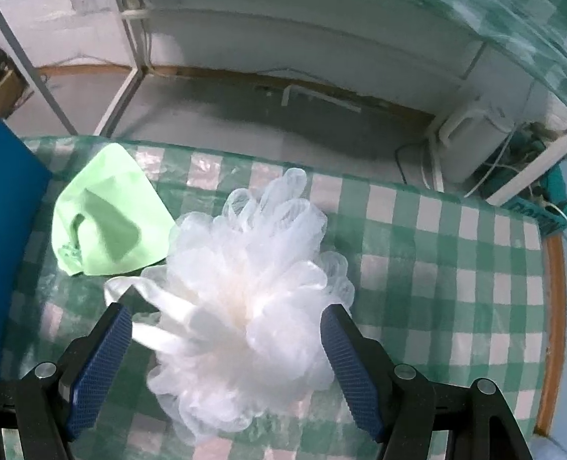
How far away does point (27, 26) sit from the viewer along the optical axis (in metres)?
0.582

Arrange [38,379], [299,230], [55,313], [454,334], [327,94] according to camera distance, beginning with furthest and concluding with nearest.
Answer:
1. [327,94]
2. [454,334]
3. [55,313]
4. [299,230]
5. [38,379]

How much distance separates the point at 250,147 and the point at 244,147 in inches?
0.61

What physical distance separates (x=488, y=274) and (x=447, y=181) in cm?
57.4

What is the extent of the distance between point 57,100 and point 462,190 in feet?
4.290

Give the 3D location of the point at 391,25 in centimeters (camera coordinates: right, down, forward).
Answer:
(27.4, -46.7, 57.8)

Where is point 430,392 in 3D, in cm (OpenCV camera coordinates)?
(4.2, 4.3, 6.9)

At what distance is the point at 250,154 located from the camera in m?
0.771

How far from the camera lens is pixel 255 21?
25.19 inches

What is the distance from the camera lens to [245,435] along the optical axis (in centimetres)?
23.0

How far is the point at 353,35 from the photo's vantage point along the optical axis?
63.3 centimetres

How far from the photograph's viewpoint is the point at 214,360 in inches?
6.25

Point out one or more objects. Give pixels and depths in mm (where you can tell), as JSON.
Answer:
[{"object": "white mesh bath pouf", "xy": [245, 306]}, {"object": "checked desk", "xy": [440, 256], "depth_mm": 311}]

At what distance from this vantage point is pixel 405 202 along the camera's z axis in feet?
1.031

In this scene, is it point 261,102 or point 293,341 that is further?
point 261,102

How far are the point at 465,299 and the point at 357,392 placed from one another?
0.290 meters

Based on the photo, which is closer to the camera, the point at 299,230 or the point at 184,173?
the point at 299,230

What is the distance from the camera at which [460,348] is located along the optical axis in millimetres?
284
